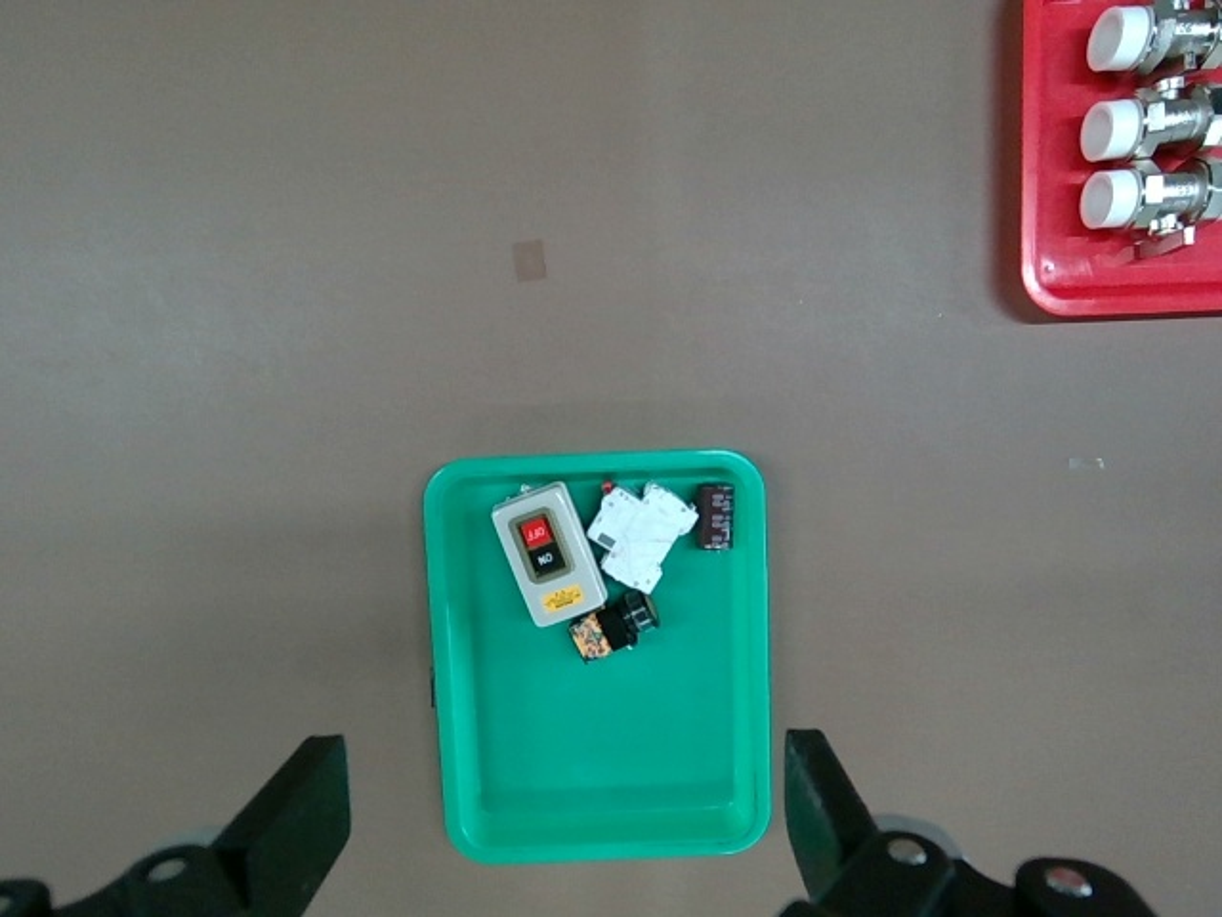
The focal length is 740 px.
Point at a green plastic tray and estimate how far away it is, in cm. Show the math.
Position in the image: (480, 767)
Endpoints: (592, 452), (608, 861)
Apparent size = √((608 − 592)² + (861 − 452)²) = 409 px
Physical size ≈ 33.6 cm
Depth = focal length × physical size / apparent size = 740 × 33.6 / 409 = 60.8 cm
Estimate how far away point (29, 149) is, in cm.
56.4
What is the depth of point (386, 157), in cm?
56.6
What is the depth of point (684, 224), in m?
0.574
